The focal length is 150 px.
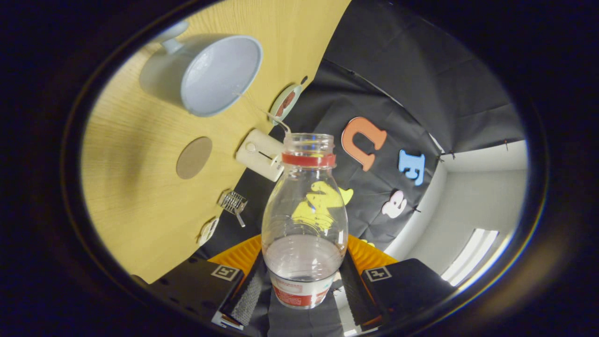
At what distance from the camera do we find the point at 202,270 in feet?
0.180

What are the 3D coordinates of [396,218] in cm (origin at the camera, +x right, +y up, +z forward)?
(77.8, -42.6, 107.8)

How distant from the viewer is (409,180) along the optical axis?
105.3 centimetres

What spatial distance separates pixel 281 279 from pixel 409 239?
177.9cm

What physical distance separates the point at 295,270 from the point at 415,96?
1306mm

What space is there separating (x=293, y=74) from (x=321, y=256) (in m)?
0.610

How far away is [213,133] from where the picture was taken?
279 millimetres

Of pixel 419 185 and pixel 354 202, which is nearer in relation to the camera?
pixel 354 202

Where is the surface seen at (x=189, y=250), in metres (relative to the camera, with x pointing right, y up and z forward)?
(-0.510, -0.389, 0.449)

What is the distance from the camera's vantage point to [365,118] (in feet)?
2.915

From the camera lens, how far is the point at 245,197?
802mm

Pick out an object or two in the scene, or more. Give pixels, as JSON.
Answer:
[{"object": "pale wall", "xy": [486, 196]}, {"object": "table", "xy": [140, 210]}]

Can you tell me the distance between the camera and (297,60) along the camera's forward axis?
1.217ft

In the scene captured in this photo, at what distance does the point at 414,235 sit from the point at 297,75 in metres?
1.881

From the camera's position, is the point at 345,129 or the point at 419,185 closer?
the point at 345,129

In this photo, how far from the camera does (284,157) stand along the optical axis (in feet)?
0.303

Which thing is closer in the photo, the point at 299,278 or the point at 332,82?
the point at 299,278

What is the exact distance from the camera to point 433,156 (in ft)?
3.568
